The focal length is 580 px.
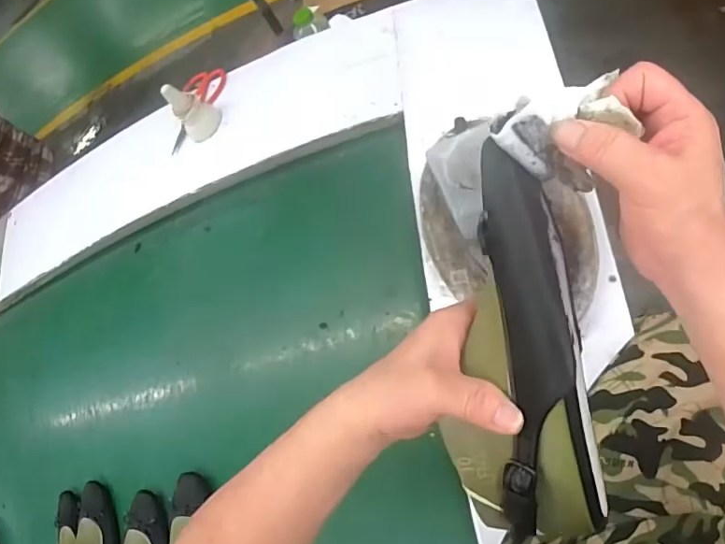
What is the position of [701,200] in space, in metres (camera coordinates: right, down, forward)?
(0.158, -0.039, 0.240)

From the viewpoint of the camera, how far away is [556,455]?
32.3cm

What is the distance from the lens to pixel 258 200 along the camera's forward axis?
1003mm

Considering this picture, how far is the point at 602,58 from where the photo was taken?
5.672 ft

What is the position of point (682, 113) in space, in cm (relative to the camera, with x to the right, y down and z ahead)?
(15.6, -8.8, 25.5)

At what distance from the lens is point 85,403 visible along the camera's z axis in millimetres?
1092

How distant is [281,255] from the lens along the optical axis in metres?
0.943

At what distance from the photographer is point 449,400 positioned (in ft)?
1.113

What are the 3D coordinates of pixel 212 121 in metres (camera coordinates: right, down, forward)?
(-0.298, -0.282, 1.043)

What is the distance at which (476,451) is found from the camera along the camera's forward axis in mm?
363

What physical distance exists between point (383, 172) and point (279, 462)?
616mm

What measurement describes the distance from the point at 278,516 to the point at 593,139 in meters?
0.299

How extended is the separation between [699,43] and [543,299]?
6.001 ft

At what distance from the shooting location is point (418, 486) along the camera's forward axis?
761mm

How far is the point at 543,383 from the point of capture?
30.7cm
